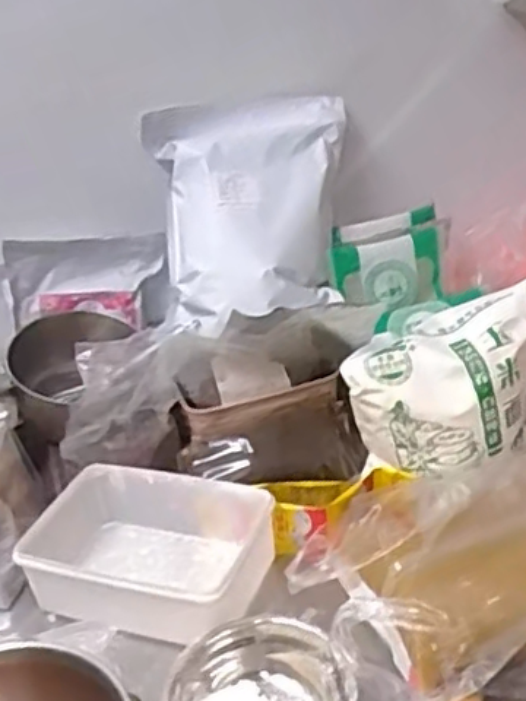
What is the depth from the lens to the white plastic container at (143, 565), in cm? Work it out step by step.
Opposite edges: (21, 537), (264, 580)
True span across the view ≈ 23.4 cm
Apparent span = sqrt((264 - 21)^2 + (580 - 537)^2) = 247 px
Focal length ≈ 830 px
Depth = focal length * true span / apparent span = 830 * 23.4 / 247 = 78.6 cm
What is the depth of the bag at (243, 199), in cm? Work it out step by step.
Opposite edges: (215, 105), (215, 332)
True span across the view ≈ 24.9 cm
Apparent span = 332 - 105 = 227 px
Depth = focal length * true span / apparent span = 830 * 24.9 / 227 = 91.0 cm
